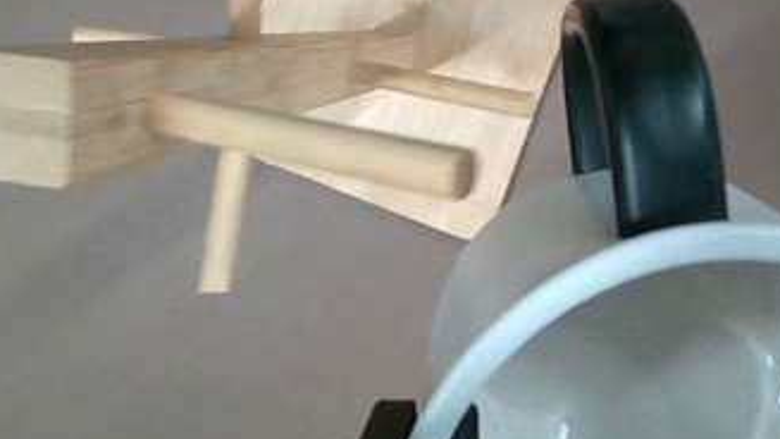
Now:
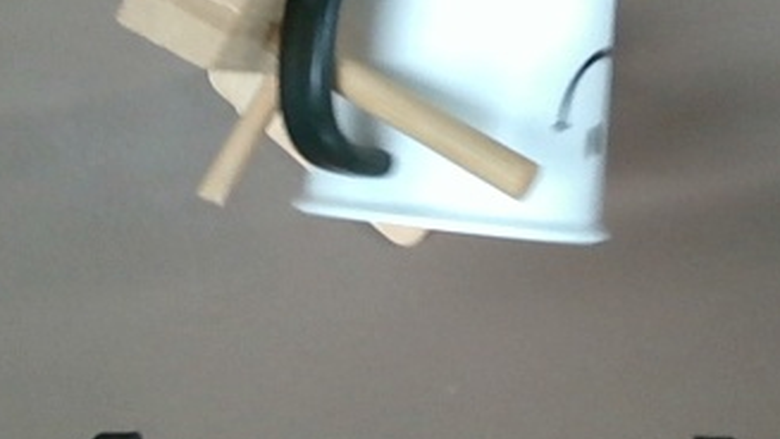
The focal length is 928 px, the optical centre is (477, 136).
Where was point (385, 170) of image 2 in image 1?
moved
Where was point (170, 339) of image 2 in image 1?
[287, 408]
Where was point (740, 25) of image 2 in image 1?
out of view
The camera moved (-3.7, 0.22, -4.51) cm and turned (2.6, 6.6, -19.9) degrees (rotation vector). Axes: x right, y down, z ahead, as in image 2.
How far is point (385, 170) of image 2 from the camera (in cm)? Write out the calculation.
Same point in image 1: it moved, so can't triangulate
Depth by eye ≈ 24.5 cm
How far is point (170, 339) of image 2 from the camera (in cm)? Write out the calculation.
Same point in image 1: (287, 408)
Lens distortion: small
Corrected for the turn = (287, 408) rotated by (-2.6, -6.6, 19.9) degrees = (77, 360)
Shift in x = 77 - 170 = -93 px
Pixels from centre = 77 - 477 = -400 px
Depth = (focal length × move right - pixels from centre × move ahead) / shift = (928 × (-3.7) - (-400) × (-4.51)) / (-93) = (-3433.6 - 1804) / (-93) = -5237.6 / (-93) = 56.3 cm
